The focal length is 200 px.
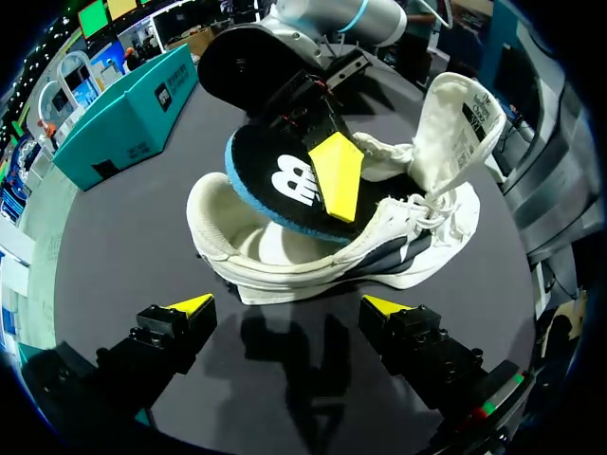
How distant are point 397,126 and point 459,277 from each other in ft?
0.862

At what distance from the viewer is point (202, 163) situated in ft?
0.869

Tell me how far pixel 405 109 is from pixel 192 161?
415 millimetres

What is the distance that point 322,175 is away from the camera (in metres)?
0.091

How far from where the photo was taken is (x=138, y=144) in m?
0.253

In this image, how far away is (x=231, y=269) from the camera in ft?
0.356

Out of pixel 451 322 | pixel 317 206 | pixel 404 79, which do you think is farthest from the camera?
pixel 404 79

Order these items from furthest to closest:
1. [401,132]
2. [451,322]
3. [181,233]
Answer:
[401,132] → [181,233] → [451,322]

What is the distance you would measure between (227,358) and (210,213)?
0.148 m

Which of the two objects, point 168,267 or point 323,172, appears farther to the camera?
point 168,267

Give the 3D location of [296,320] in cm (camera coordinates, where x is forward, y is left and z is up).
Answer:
(17.2, 0.0, -8.7)

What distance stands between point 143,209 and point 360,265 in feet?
0.979

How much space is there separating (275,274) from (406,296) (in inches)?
5.70

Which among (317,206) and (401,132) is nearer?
(317,206)

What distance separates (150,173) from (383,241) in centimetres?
35.4

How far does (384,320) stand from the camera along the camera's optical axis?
0.079 meters

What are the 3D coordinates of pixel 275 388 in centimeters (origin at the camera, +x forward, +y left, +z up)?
(14.2, 2.0, -15.0)

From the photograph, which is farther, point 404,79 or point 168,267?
point 404,79

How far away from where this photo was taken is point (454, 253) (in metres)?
0.149

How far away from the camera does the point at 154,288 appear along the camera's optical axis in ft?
0.610

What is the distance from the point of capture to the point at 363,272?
12.8 centimetres

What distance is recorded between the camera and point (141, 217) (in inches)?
9.07

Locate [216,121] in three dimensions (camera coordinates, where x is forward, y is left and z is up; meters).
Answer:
(0.313, 0.147, 0.194)
